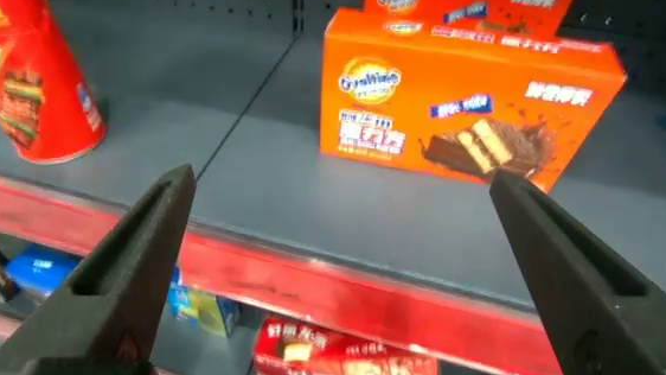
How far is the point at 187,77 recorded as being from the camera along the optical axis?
1.250 feet

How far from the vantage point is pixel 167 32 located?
0.438m

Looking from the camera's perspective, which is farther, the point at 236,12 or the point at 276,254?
the point at 236,12

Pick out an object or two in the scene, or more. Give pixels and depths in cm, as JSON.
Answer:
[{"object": "box", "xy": [469, 96], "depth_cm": 25.0}]

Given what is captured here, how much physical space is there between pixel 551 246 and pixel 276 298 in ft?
0.645

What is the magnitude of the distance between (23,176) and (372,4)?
0.328 meters

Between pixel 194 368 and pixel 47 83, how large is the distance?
0.472 m

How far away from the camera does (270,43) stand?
437 millimetres

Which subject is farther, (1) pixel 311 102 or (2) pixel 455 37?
(1) pixel 311 102

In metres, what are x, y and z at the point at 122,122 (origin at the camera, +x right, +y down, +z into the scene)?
(-0.181, -0.056, 0.329)

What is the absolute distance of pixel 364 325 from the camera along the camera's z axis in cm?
25.1

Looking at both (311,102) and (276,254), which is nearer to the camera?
(276,254)

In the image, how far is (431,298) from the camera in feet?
0.772

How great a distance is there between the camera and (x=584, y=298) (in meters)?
0.083

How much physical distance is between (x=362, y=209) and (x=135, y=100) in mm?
235

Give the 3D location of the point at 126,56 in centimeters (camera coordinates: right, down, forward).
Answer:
(-21.5, -13.6, 39.7)

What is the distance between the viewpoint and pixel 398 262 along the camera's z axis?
248mm

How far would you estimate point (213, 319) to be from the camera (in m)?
0.585
